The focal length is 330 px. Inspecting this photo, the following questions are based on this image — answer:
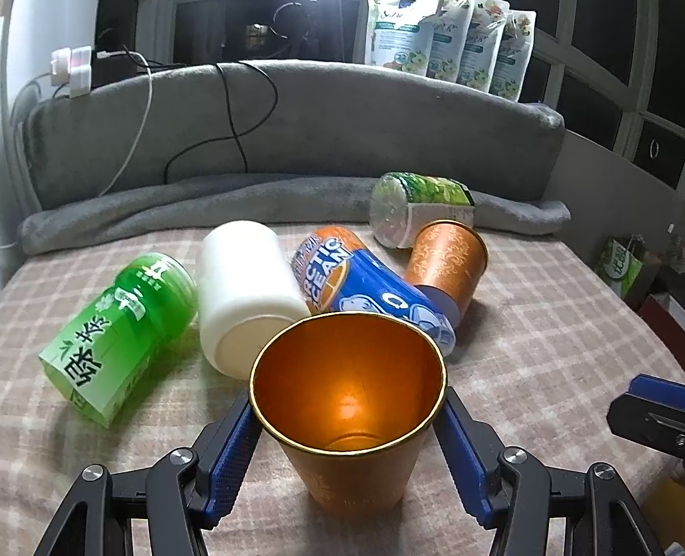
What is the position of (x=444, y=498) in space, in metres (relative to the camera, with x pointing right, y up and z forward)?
(0.057, -0.122, 0.144)

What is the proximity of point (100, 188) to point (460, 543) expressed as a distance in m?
0.53

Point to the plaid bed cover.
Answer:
[539, 379]

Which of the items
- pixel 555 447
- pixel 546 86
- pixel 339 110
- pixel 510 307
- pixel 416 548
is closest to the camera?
pixel 416 548

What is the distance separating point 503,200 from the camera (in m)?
0.43

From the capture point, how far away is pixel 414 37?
1.339 ft

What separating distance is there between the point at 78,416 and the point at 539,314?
41.8 centimetres

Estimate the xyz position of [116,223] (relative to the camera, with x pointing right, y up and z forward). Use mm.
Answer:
(-283, 76, 332)

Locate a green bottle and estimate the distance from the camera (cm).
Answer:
(117, 332), 15.6 cm

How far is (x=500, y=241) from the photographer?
0.42m

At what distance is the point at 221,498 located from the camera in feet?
0.22

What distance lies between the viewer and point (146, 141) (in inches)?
12.98

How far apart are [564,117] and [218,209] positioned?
1.64 metres

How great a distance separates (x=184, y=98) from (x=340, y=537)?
1.439 ft

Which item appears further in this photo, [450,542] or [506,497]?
[450,542]

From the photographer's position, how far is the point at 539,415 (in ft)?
0.63

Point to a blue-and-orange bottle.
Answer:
(365, 290)

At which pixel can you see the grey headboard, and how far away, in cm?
(302, 121), 36.6 cm

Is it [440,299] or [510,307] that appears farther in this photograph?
[510,307]

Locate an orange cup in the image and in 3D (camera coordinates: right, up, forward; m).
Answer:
[349,411], at (0.003, -0.063, 0.145)

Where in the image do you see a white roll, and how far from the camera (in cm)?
(244,295), 17.4 cm

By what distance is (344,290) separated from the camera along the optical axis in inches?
8.14

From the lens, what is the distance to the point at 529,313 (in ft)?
0.97
